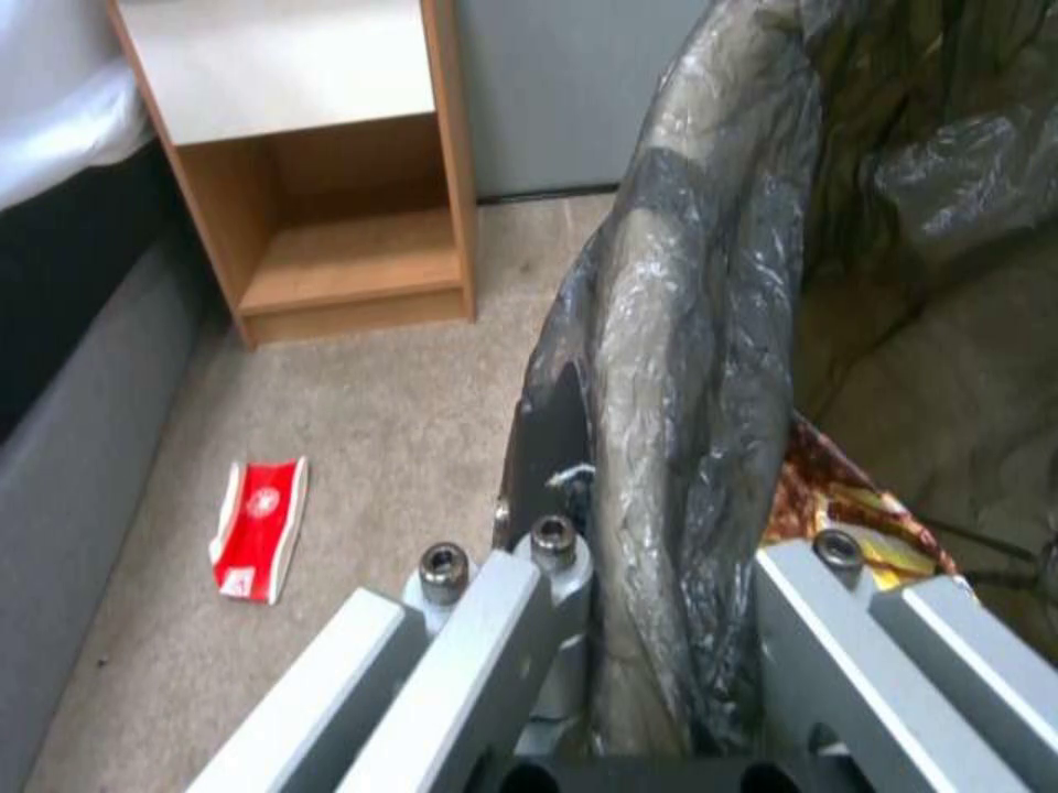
Along the camera's viewing axis, the red-and-white packet at (258, 529) is 67.5 cm out.
To fit around the red-and-white packet at (258, 529), the fingers should spread 10.5 cm.
